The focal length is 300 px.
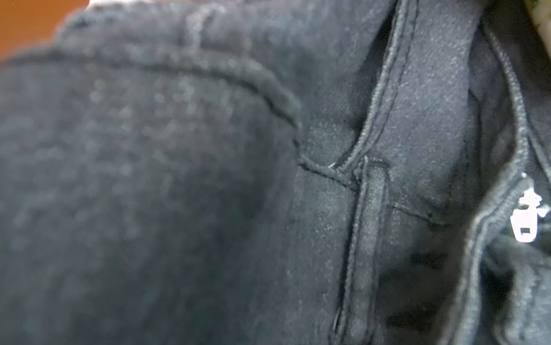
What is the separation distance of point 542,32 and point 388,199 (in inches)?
2.62

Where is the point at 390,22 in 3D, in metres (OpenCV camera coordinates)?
(0.031, -0.038, 0.078)

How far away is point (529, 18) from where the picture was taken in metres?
0.087

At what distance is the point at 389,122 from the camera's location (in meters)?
0.087

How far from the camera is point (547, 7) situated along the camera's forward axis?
0.261ft

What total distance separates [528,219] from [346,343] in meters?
0.061

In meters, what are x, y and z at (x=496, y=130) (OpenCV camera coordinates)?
(0.071, -0.012, 0.089)

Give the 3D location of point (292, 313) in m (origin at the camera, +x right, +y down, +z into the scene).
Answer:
(0.005, 0.033, 0.077)

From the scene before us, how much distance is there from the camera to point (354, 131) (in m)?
0.086

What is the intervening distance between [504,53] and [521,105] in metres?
0.018

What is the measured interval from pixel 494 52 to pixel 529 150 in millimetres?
32

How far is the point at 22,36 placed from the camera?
0.326 metres

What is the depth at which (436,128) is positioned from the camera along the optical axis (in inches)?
3.56

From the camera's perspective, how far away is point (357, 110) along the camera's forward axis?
8.4cm

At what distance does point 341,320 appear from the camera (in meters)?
0.080

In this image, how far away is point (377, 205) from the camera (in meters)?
0.087

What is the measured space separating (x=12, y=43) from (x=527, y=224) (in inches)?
16.46

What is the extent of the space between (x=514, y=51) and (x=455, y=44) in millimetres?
26
